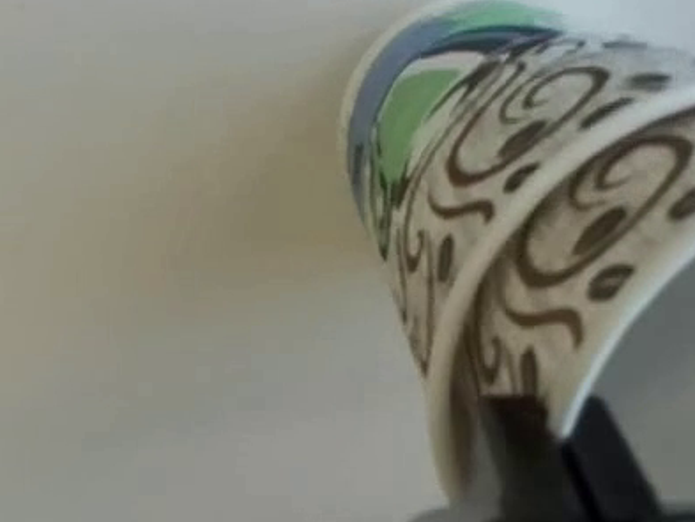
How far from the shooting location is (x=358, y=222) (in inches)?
12.04

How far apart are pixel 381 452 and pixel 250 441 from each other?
3.4 centimetres

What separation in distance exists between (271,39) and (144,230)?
0.053 m

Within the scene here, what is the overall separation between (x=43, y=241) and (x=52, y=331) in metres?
0.023

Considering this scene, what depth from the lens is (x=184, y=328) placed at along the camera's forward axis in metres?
0.310

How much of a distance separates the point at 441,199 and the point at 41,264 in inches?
4.93

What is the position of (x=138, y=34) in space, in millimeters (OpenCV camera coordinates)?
(-46, -49, 284)

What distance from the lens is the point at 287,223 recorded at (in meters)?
0.304

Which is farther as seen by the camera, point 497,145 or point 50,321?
point 50,321

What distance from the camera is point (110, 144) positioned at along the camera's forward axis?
0.292 meters

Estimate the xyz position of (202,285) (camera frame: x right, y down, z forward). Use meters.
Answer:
(-0.035, 0.006, 0.307)

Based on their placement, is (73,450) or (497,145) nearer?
(497,145)

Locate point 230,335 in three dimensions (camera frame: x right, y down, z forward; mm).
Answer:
(-28, 18, 312)

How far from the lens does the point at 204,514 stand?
330 mm

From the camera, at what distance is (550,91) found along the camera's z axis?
20.8 cm

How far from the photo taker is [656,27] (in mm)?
297

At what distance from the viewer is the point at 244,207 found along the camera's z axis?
30.1 centimetres

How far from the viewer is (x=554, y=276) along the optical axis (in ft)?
0.560

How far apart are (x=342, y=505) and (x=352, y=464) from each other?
0.040 ft

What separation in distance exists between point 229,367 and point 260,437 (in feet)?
0.070
